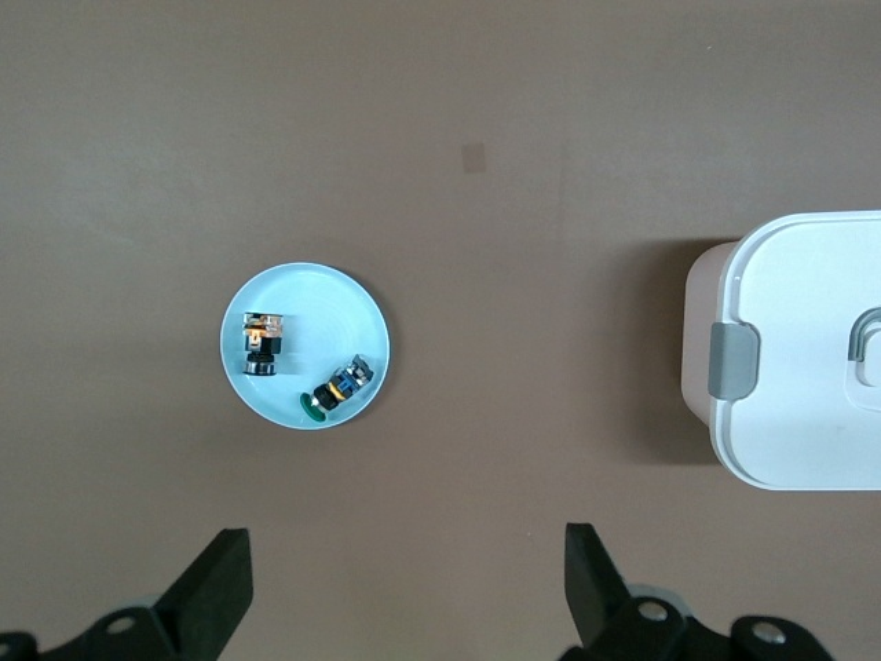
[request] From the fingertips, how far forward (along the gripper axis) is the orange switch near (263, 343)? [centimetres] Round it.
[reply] 40 centimetres
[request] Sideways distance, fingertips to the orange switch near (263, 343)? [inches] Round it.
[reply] left by 7 inches
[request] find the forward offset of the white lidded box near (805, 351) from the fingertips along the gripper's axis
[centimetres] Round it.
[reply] 28 centimetres
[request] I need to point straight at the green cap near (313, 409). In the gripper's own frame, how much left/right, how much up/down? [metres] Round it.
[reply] left by 0.13 metres / down by 0.06 metres
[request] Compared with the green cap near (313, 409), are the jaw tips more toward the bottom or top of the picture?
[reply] bottom
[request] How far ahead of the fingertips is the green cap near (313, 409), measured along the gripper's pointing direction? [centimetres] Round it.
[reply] 42 centimetres
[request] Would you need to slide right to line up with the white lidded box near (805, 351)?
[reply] yes
